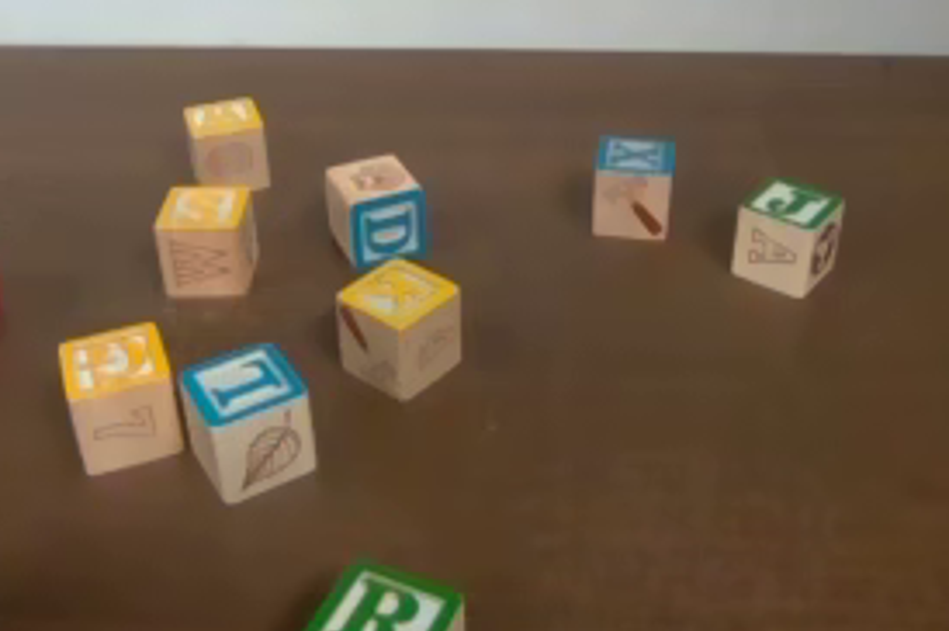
Am I right that the cube at (x=244, y=393) is wider than 2.2 inches? Return a boolean.
=> False
Distance of the cube at (x=244, y=393) from the lens? Roughly is fine.
=> 13 inches.
